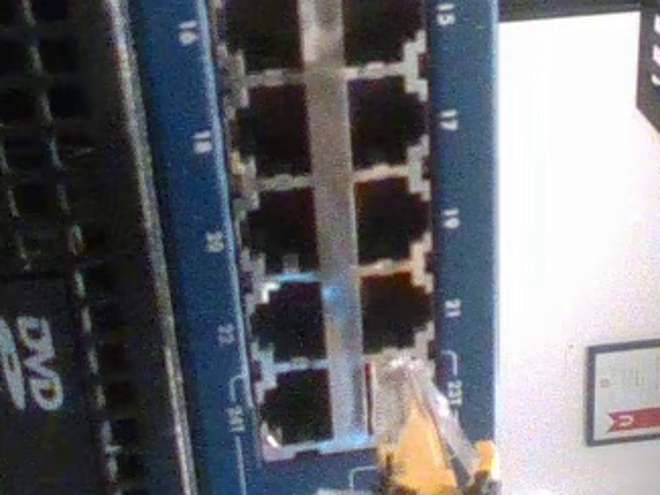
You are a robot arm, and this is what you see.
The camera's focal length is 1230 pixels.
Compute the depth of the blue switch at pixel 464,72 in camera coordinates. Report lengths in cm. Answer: 15.5 centimeters.
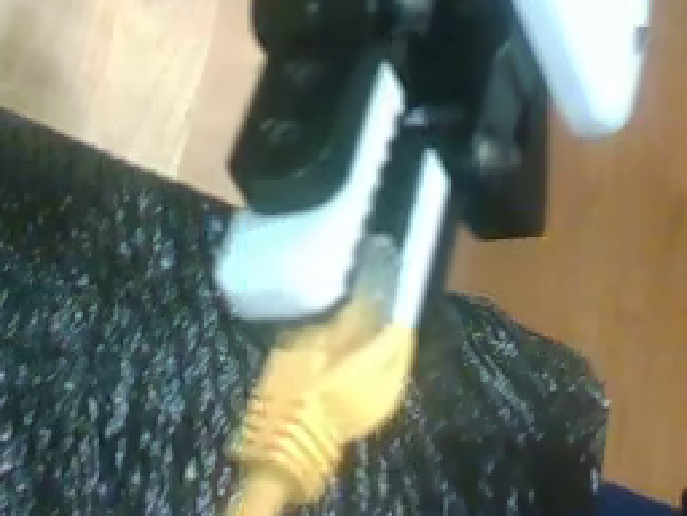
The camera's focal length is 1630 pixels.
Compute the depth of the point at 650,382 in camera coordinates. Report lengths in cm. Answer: 180.5 centimeters.
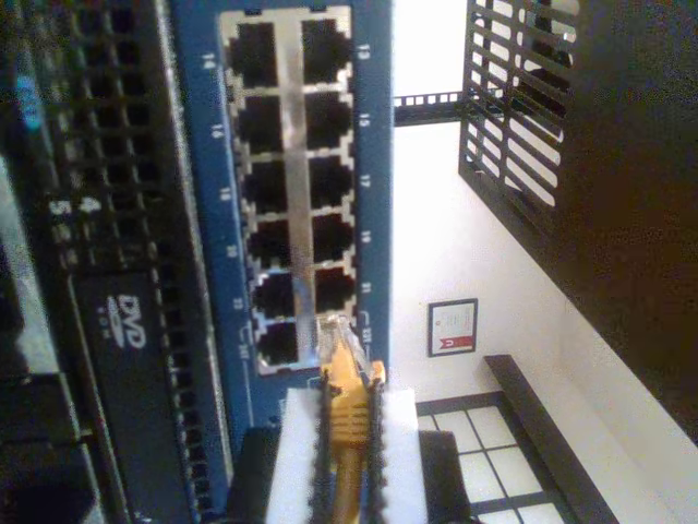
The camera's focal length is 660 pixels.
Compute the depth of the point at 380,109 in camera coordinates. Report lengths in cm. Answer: 14.2 centimeters.
